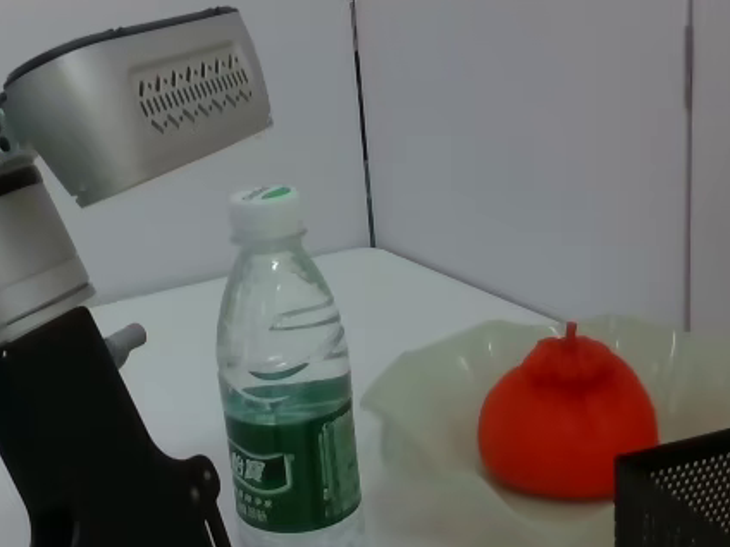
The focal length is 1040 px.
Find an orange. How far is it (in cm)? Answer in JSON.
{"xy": [567, 417], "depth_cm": 50.5}
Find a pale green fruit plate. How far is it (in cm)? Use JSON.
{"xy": [462, 379], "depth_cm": 57.8}
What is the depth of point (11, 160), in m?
0.328
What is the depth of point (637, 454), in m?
0.333
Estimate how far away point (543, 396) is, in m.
0.513
